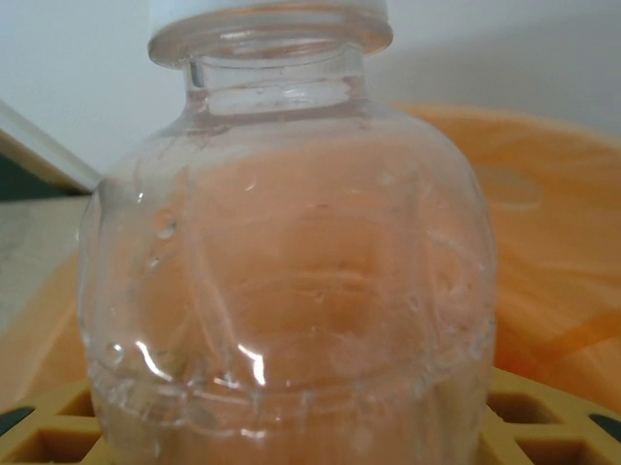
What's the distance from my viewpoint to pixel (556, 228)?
157 mm
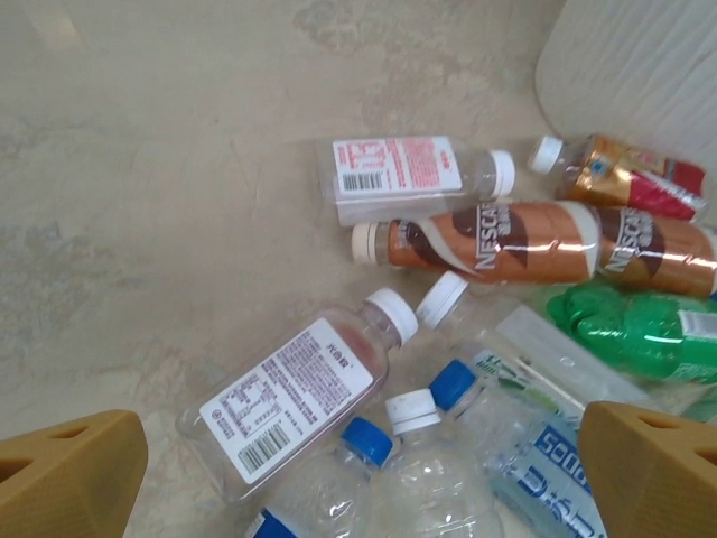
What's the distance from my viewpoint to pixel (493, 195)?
350 mm
